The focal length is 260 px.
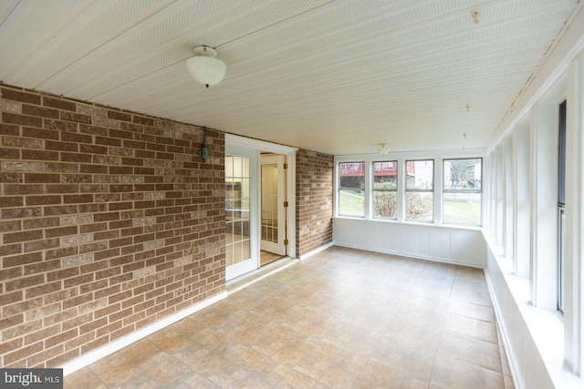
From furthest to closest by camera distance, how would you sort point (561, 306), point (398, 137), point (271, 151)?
point (271, 151) → point (398, 137) → point (561, 306)

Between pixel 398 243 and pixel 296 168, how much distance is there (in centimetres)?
285

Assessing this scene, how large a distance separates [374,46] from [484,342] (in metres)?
2.99

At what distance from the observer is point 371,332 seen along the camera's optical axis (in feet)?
9.06

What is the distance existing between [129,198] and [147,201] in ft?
0.60

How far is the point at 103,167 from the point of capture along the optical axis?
2381 millimetres

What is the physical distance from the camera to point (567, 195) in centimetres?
128

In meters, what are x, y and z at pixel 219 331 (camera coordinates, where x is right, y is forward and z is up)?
(-0.78, 2.79, -1.47)

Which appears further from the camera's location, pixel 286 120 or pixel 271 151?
pixel 271 151

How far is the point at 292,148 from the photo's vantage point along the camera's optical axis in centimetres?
517

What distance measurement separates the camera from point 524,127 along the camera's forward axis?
2.41 metres

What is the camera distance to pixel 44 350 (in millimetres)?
2047

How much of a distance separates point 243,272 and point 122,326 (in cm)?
199

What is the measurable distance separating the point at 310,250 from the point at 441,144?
10.8 ft

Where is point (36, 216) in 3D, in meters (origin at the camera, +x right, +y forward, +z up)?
(-1.97, 2.00, -0.17)

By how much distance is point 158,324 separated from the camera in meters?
2.81

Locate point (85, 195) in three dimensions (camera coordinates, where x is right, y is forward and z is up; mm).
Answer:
(-1806, 2266, -8)

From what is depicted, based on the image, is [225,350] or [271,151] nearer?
[225,350]

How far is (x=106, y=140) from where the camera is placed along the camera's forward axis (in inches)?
94.4

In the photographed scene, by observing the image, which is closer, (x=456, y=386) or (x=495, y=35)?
(x=495, y=35)

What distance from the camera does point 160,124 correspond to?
2838 millimetres

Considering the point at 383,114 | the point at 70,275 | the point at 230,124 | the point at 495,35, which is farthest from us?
the point at 230,124

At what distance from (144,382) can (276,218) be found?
3787mm
